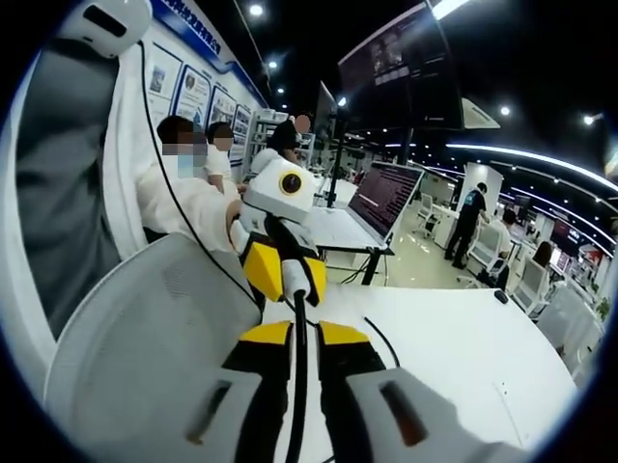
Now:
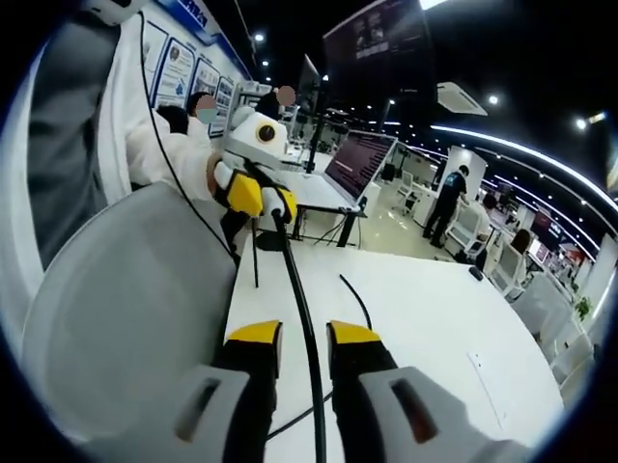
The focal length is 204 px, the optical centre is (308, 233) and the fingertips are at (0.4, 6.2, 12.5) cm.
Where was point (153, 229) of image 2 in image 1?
[172, 281]
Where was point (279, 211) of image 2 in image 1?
[303, 293]
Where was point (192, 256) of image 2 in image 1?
[215, 308]
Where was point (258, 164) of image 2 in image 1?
[282, 218]
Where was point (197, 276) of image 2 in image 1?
[220, 328]
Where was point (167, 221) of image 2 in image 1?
[187, 273]
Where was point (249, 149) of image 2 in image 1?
[272, 202]
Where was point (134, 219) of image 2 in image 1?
[152, 273]
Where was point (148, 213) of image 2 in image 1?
[165, 266]
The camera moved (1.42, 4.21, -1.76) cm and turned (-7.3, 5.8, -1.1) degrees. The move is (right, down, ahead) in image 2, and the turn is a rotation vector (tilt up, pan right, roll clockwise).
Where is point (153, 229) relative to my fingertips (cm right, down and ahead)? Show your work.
Match in image 1: (172, 281)
Lens distortion: too large to triangulate
Depth ≈ 21.9 cm
Right of the camera ≈ -21.2 cm
Down from the camera ≈ -0.5 cm
From the fingertips = (right, down, depth) − fingertips = (-21.2, -0.5, 21.9) − (0.4, 6.2, 12.5) = (-21.6, -6.7, 9.4) cm
Would closing now pinch that exact spot? no
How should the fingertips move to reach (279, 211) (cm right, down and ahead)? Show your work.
Match in image 1: (303, 293)
Lens distortion: small
With the camera's turn undone = (303, 293) rotated by (7.3, -5.8, 1.1) degrees = (282, 266)
Disparity in y = 266 − 211 = 55 px
Pixels from centre = 266 − 233 = 33 px
Depth = (focal length × move down − pixels from centre × move ahead) ÷ disparity = (204 × 4.21 − 33 × (-1.76)) ÷ 55 = (858.84 − (-58.08)) ÷ 55 = 916.92 ÷ 55 = 16.7 cm
Right of the camera = (x − centre x) × depth ÷ focal length = (279 − 308) × 16.7 ÷ 204 = -2.4 cm
Down from the camera = (y − centre y) × depth ÷ focal length = (211 − 233) × 16.7 ÷ 204 = -1.8 cm
From the fingertips = (right, down, depth) − fingertips = (-2.4, -1.8, 16.7) − (0.4, 6.2, 12.5) = (-2.8, -8.0, 4.2) cm
Would closing now pinch that exact spot? no
